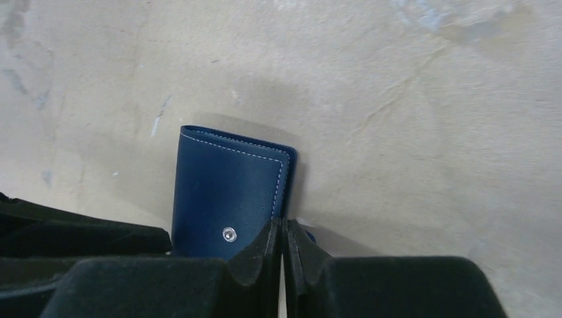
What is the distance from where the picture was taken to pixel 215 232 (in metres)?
0.170

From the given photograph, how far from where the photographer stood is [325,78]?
0.149 m

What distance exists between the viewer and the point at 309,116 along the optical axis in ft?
0.509

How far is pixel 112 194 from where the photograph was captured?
0.231m

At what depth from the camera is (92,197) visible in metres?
0.242

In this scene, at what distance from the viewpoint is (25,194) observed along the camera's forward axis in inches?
11.24

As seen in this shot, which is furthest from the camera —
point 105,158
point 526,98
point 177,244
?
point 105,158

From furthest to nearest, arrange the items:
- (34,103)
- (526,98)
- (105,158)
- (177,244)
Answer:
(34,103), (105,158), (177,244), (526,98)

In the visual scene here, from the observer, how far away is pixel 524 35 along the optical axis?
114 mm

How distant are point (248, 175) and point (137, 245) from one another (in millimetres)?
77

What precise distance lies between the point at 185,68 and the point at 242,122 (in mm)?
54

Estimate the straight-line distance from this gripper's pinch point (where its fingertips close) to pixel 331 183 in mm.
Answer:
31

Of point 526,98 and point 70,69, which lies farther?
point 70,69

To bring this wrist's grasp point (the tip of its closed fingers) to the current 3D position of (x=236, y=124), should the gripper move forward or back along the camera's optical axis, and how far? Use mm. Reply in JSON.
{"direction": "forward", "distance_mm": 26}

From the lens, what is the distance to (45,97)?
250 mm

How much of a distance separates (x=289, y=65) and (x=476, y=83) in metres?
0.089

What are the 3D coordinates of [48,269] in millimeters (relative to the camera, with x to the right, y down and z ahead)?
(-95, 43, 114)

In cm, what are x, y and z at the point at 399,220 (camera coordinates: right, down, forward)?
(5.7, 2.9, 14.4)

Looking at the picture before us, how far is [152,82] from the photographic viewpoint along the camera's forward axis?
0.197 metres

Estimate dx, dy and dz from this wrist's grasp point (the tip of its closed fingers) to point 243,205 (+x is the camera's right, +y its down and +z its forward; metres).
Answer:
(-0.022, -0.003, 0.013)

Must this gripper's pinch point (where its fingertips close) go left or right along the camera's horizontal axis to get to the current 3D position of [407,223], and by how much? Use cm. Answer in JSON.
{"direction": "right", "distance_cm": 6.2}

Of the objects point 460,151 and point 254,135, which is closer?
point 460,151

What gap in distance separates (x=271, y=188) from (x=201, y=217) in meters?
0.051

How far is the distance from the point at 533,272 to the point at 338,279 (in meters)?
0.136

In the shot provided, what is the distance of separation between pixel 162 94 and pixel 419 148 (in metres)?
0.163

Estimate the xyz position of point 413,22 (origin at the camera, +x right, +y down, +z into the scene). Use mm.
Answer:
(58, -63, 129)

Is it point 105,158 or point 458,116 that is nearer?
point 458,116
